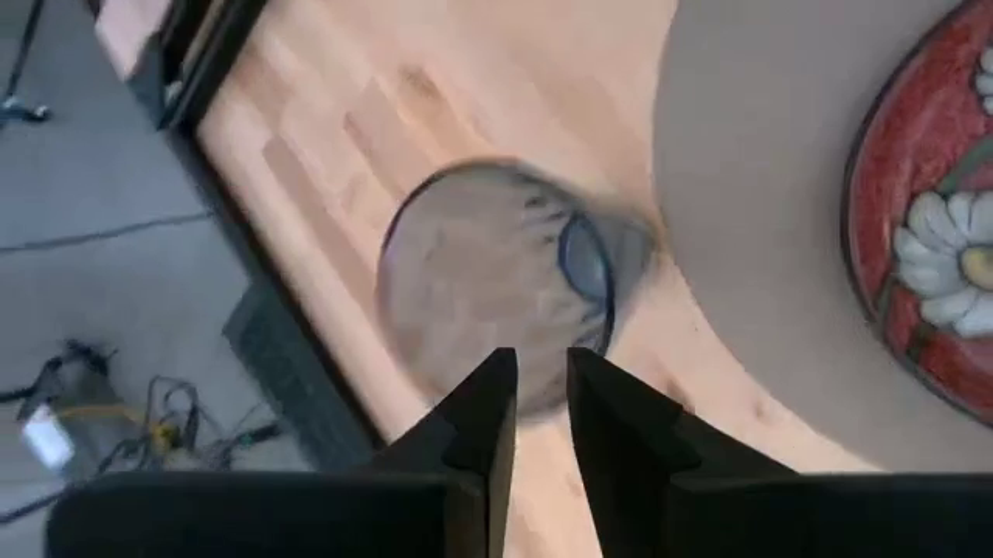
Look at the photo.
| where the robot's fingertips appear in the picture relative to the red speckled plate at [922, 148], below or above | below |
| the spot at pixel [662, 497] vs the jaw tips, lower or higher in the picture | lower |
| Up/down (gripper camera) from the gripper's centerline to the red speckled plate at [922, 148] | up |
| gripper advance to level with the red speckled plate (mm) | 132 |
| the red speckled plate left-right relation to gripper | right |
